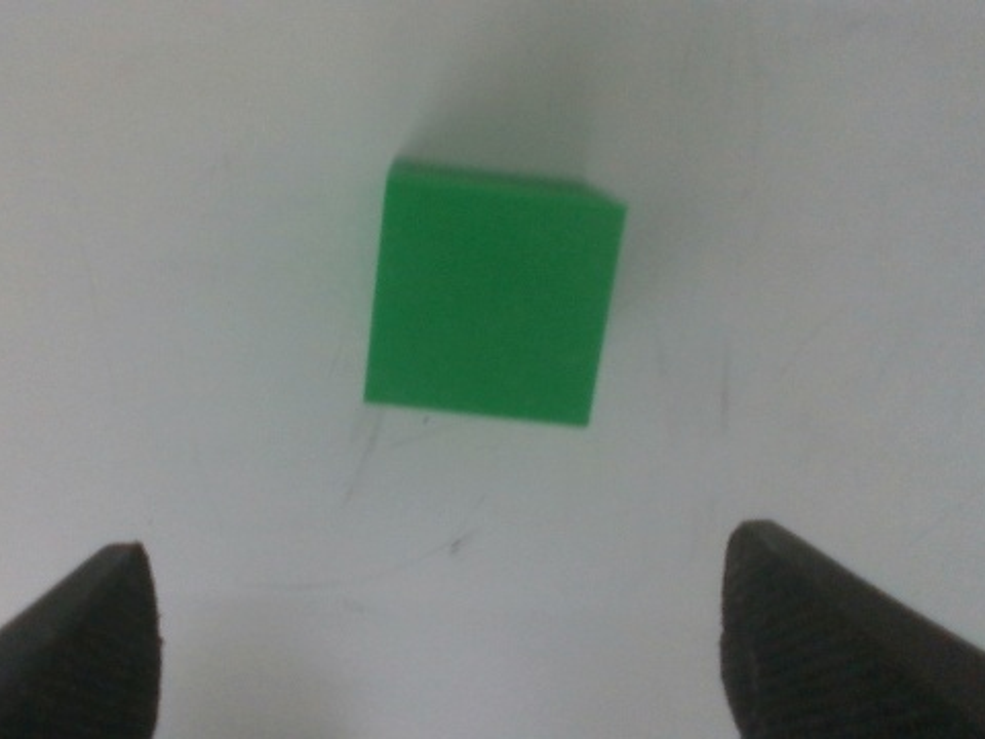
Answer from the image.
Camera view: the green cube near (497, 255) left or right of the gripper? right
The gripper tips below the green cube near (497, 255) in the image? yes
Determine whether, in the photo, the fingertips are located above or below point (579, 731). above
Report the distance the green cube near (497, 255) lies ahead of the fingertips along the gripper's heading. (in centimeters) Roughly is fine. 9 cm
